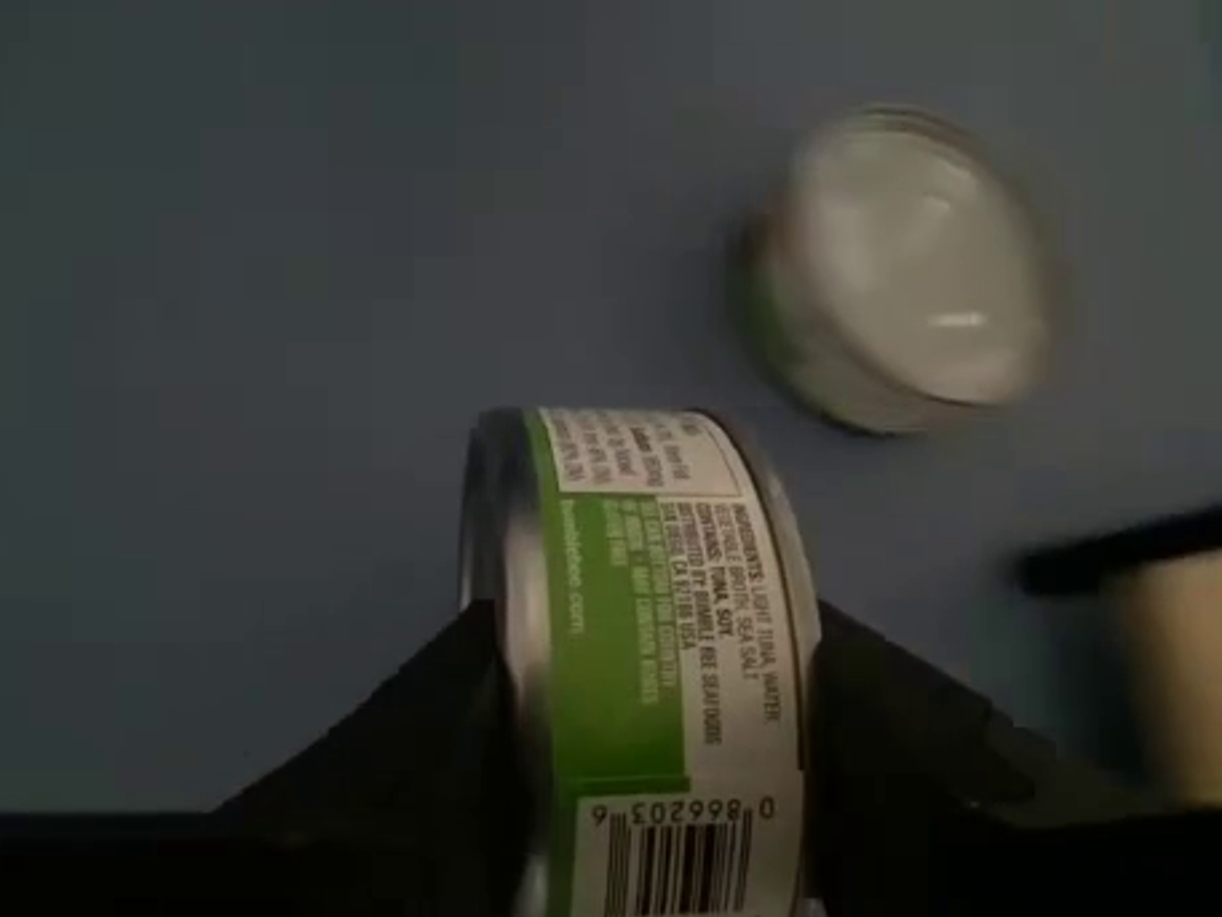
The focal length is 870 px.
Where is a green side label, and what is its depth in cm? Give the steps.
Location: (677, 830)
Endpoints: (549, 689), (795, 679)
Span in pixels = √((795 - 549)² + (689 - 679)²) = 246 px
Actual span ≈ 2.5 cm
Depth = focal length × actual span / span in pixels = 870 × 2.5 / 246 = 8.8 cm
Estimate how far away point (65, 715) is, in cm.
16.6
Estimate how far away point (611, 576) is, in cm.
8.9
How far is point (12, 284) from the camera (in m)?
0.184
